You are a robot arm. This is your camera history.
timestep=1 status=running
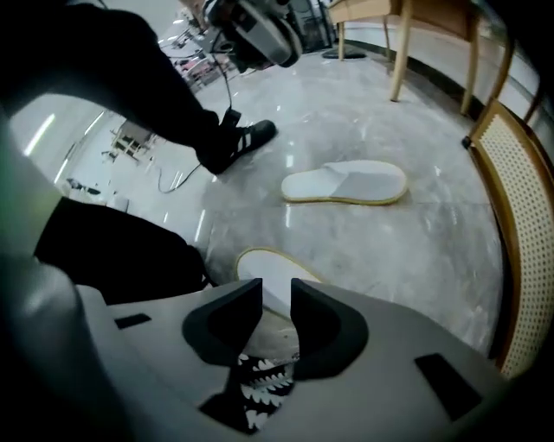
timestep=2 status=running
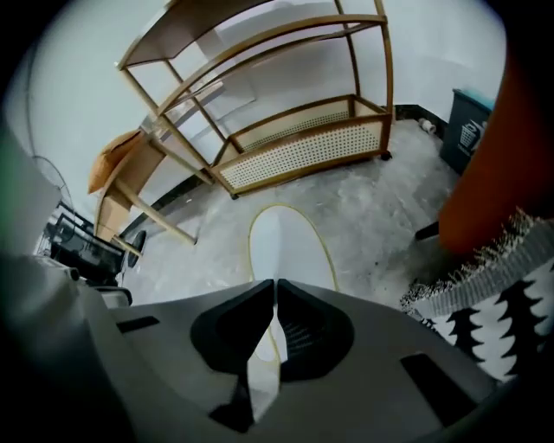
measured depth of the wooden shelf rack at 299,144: 14.6 inches
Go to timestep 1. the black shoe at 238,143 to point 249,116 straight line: 12.1 inches
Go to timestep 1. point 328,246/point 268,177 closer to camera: Point 328,246
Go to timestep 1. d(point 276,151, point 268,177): 3.8 inches
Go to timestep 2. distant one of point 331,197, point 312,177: Point 312,177
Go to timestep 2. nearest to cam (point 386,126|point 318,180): Point 386,126
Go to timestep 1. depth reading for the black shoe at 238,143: 14.7 inches
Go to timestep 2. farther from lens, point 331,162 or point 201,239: Point 201,239
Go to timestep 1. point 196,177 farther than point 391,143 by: 9.4 inches
